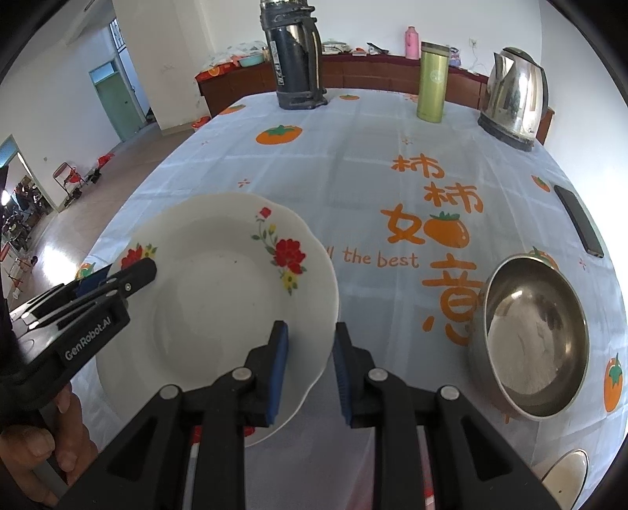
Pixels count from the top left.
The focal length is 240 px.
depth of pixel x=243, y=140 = 41.4 cm
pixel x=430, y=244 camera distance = 22.1 cm
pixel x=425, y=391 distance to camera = 7.0 cm
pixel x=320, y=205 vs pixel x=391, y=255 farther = pixel x=320, y=205
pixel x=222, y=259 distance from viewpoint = 16.9 cm
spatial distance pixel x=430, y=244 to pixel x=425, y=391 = 18.6 cm
